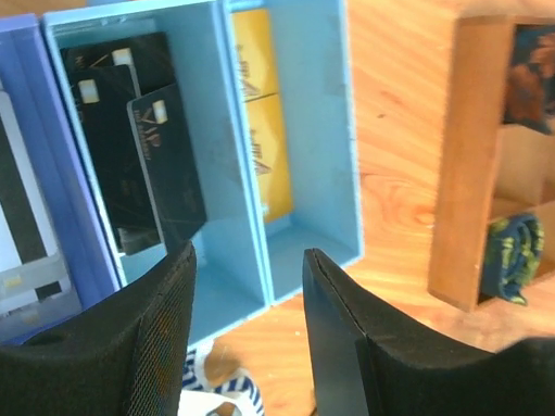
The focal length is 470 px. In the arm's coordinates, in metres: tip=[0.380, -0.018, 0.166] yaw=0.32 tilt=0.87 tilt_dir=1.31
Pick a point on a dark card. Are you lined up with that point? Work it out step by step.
Dark card: pixel (155, 111)
Spot straight below the gripper: (133, 192)
Error right in the image ≈ 0.010 m
Error up in the image ≈ 0.042 m
Image right, in the arm's axes = (cos(yaw), sin(yaw)) = (cos(0.32), sin(0.32)) = (0.949, 0.315)
Image up, in the arm's axes = (-sin(yaw), cos(yaw)) = (-0.315, 0.949)
Move = error right × image right + error up × image up = 0.010 × (0.949, 0.315) + 0.042 × (-0.315, 0.949) = (-0.004, 0.043) m
New position = tip + move = (0.380, -0.018) + (-0.004, 0.043) = (0.376, 0.025) m
Length of the move = √((-0.004)² + 0.043²) = 0.043 m
Lined up (within 0.02 m)? 0.043 ≥ 0.02, so no
